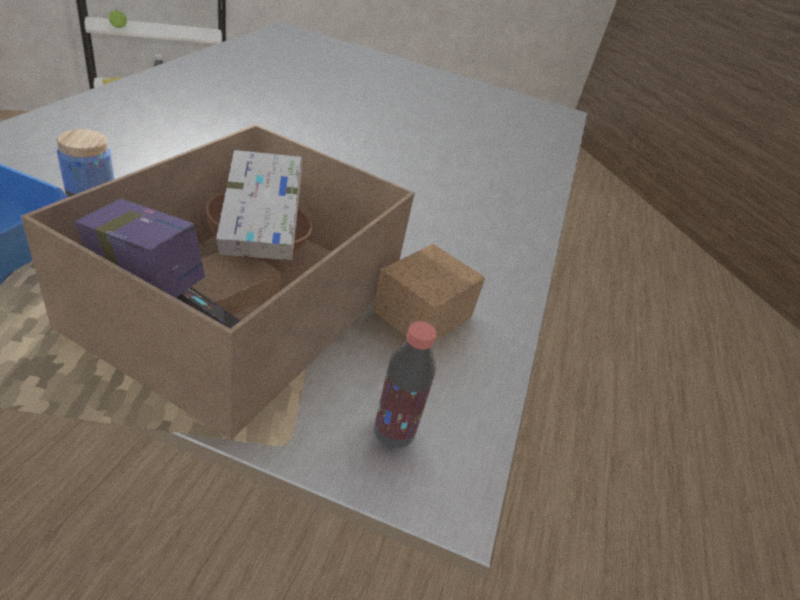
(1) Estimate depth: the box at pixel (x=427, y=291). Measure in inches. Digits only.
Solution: 32.1
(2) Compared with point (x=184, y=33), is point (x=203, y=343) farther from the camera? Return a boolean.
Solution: false
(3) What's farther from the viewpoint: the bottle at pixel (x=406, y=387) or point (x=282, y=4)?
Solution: point (x=282, y=4)
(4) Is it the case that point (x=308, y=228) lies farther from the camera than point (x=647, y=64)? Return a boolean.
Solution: false
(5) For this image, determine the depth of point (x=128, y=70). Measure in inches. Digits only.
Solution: 107.6
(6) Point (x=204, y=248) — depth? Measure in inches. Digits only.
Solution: 36.5
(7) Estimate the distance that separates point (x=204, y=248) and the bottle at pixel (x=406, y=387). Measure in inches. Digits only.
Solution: 18.7
